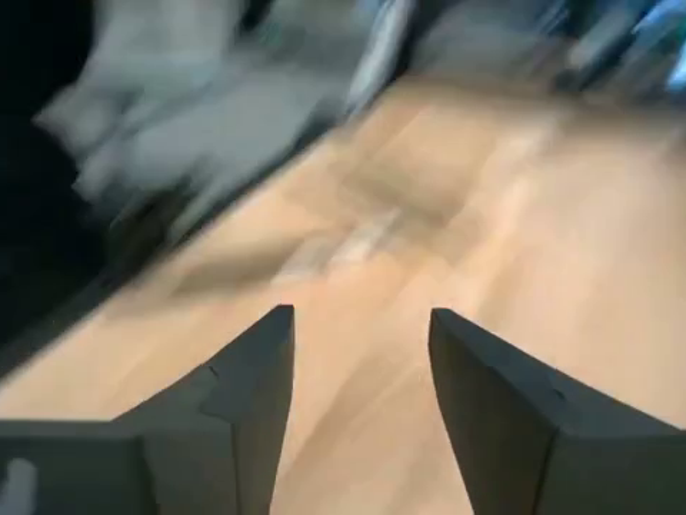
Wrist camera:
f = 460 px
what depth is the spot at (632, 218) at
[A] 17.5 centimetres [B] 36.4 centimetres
B

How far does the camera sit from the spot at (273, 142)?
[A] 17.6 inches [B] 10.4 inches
A

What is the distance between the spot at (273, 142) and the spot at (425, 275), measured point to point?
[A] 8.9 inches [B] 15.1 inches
A

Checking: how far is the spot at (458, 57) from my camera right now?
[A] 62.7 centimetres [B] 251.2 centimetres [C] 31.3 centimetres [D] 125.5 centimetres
A

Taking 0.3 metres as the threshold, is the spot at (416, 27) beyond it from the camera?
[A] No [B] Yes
B

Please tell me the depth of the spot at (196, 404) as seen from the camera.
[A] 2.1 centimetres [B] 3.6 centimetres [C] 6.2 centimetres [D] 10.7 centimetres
C

